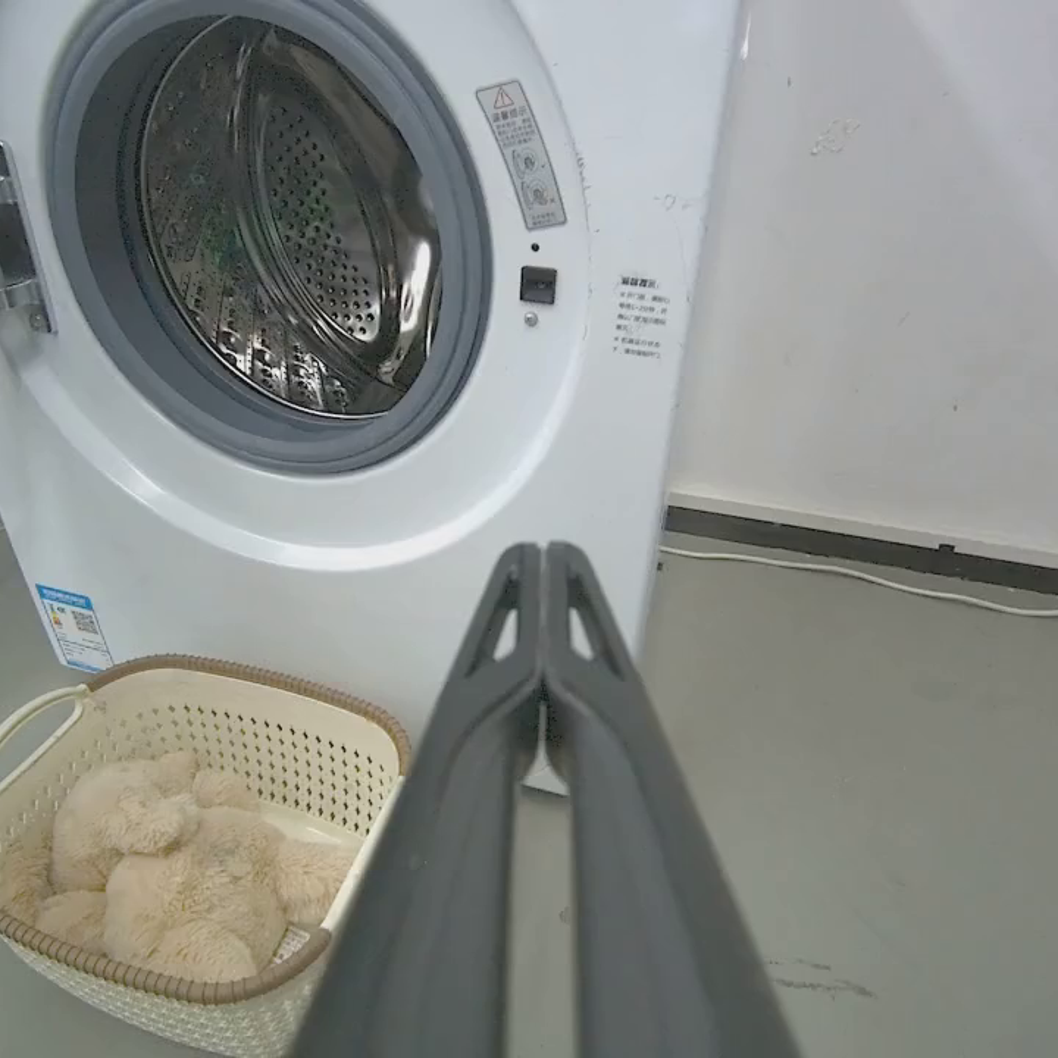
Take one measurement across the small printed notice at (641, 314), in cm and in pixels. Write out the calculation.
True span: about 4.5 cm
Endpoints: (639, 356), (644, 277)
Span in the image = sqrt((644 - 639)^2 + (356 - 277)^2) = 79 px
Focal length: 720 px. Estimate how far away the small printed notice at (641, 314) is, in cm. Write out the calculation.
Distance = focal length * true span / span in the image = 720 * 4.5 / 79 = 41.0 cm
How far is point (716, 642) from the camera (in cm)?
90.0
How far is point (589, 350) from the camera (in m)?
0.440
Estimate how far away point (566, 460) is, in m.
0.483
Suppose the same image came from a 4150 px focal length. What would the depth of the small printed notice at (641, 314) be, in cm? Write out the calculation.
Distance = focal length * true span / span in the image = 4150 * 4.5 / 79 = 236.4 cm
